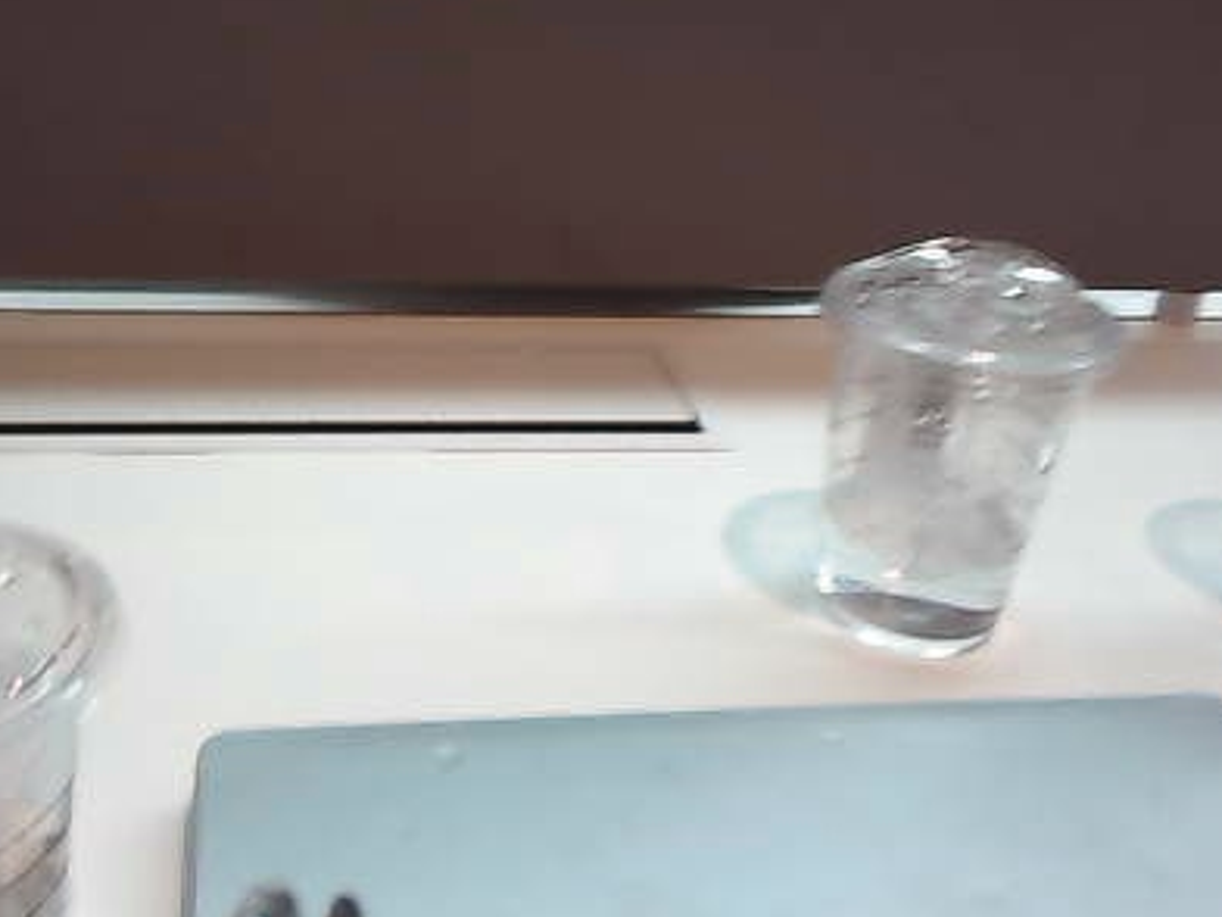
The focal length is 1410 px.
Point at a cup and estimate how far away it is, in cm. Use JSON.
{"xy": [971, 350], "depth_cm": 45.2}
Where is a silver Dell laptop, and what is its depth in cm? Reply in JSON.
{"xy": [1014, 912], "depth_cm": 36.9}
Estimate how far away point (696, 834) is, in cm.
38.7
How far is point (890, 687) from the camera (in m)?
0.49
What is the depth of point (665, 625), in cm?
51.6
